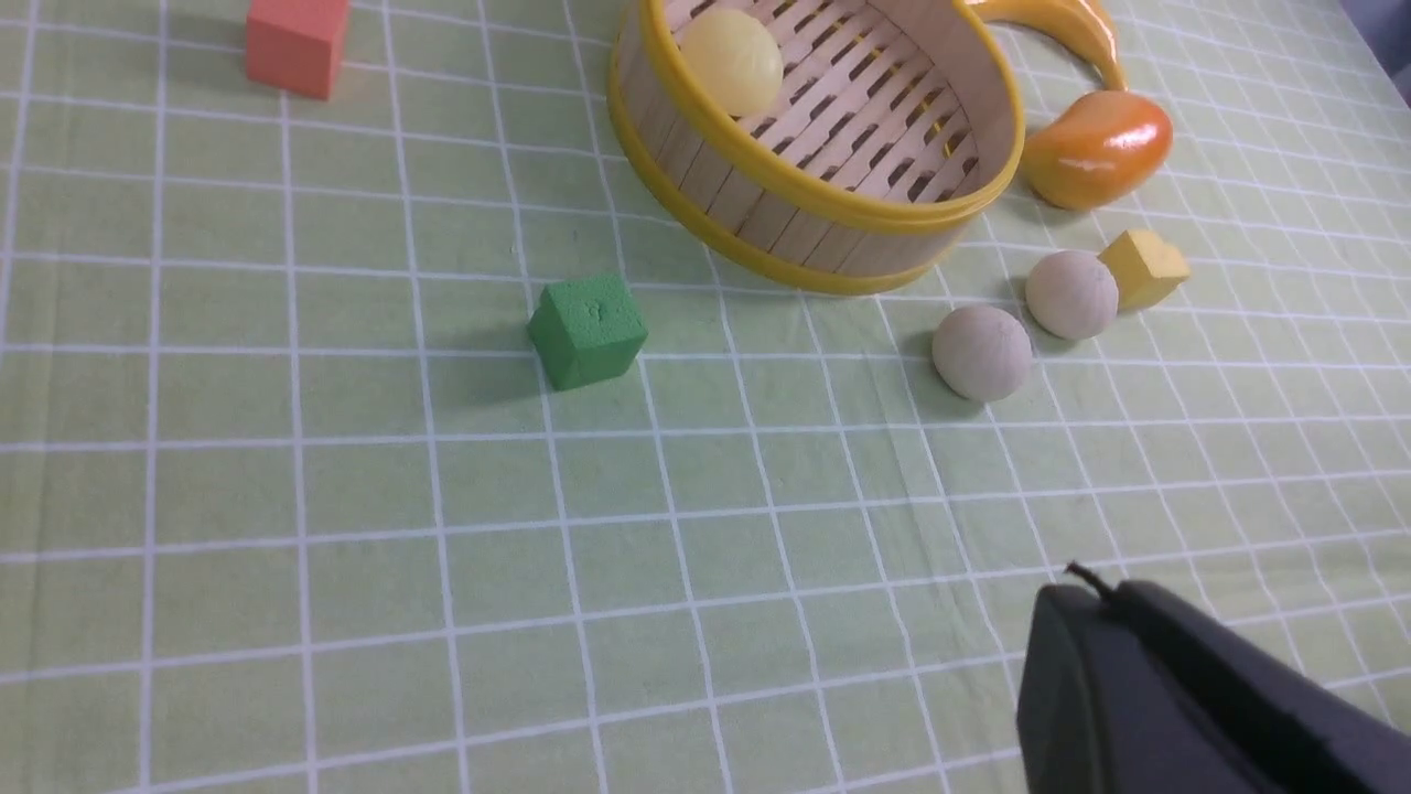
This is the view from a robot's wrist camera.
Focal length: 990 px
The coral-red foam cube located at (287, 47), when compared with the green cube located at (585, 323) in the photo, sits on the left.
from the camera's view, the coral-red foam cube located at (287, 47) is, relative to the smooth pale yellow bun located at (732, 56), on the left.
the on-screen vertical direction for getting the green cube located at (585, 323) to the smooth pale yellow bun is up
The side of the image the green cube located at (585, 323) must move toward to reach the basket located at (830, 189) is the right.
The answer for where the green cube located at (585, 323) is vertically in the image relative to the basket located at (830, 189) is down.
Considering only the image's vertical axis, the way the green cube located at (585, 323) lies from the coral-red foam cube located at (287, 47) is down.
